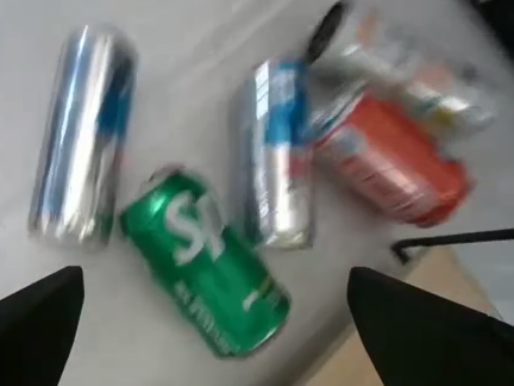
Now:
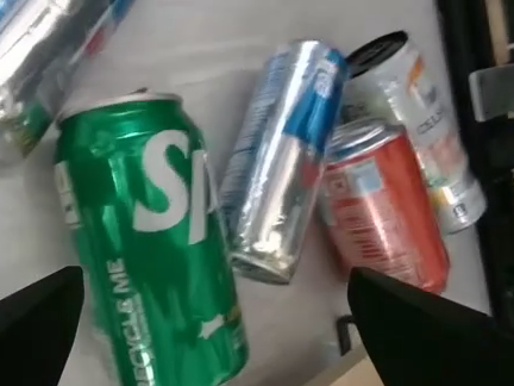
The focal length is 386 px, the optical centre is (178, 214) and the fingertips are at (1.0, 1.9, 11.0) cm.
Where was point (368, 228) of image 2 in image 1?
[372, 174]
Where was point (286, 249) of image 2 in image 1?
[294, 226]
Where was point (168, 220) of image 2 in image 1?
[195, 250]
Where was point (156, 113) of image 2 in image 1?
[167, 187]
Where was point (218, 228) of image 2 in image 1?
[234, 237]
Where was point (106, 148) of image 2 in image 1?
[145, 224]
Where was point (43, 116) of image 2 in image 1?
[107, 215]
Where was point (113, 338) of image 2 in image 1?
[198, 327]
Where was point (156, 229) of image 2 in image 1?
[190, 257]
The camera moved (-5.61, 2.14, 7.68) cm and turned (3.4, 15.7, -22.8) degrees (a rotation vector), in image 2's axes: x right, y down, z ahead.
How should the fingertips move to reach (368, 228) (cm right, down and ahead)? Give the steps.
In image 1: (372, 174)
Lens distortion: small
Corrected for the turn = (372, 174) rotated by (-3.4, -15.7, 22.8) degrees = (251, 251)
Parallax in x = 251 - 368 = -117 px
Pixels from centre = 251 - 178 = 73 px
Depth = (focal length × move right - pixels from centre × move ahead) / parallax = (386 × (-5.61) - 73 × 7.68) / (-117) = (-2165.46 - 560.64) / (-117) = -2726.1 / (-117) = 23.3 cm
Right of the camera = (x - centre x) × depth / focal length = (368 - 178) × 23.3 / 386 = 11.5 cm
Down from the camera = (y - centre y) × depth / focal length = (228 - 214) × 23.3 / 386 = 0.8 cm
From the fingertips = (right, down, depth) - fingertips = (11.5, 0.8, 23.3) - (1.0, 1.9, 11.0) = (10.5, -1.1, 12.3) cm
Between the fingers? no
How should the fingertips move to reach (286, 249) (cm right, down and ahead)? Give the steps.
In image 1: (294, 226)
Lens distortion: small
Corrected for the turn = (294, 226) rotated by (-3.4, -15.7, 22.8) degrees = (170, 270)
Parallax in x = 170 - 286 = -116 px
Pixels from centre = 170 - 178 = -8 px
Depth = (focal length × move right - pixels from centre × move ahead) / parallax = (386 × (-5.61) - (-8) × 7.68) / (-116) = (-2165.46 - (-61.44)) / (-116) = -2104.02 / (-116) = 18.1 cm
Right of the camera = (x - centre x) × depth / focal length = (286 - 178) × 18.1 / 386 = 5.1 cm
Down from the camera = (y - centre y) × depth / focal length = (249 - 214) × 18.1 / 386 = 1.6 cm
From the fingertips = (right, down, depth) - fingertips = (5.1, 1.6, 18.1) - (1.0, 1.9, 11.0) = (4.1, -0.3, 7.1) cm
Between the fingers? no
